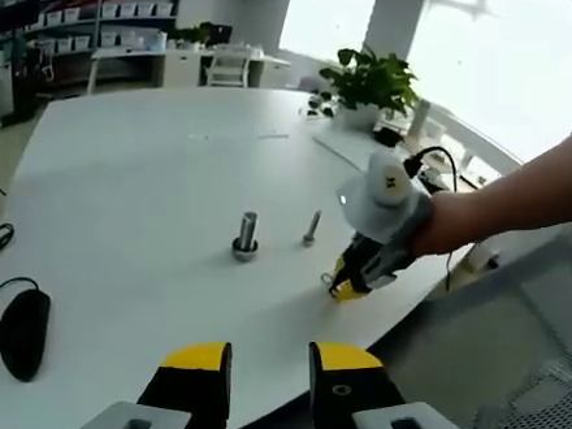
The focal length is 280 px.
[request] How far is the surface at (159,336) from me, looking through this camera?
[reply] The surface at (159,336) sits about 25.4 cm away.
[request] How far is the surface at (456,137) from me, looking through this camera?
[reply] The surface at (456,137) sits about 240.6 cm away.
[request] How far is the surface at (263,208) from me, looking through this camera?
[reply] The surface at (263,208) sits about 48.2 cm away.
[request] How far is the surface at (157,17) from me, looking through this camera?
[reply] The surface at (157,17) sits about 398.8 cm away.
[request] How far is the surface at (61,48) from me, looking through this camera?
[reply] The surface at (61,48) sits about 317.6 cm away.
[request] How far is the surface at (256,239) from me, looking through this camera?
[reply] The surface at (256,239) sits about 41.5 cm away.
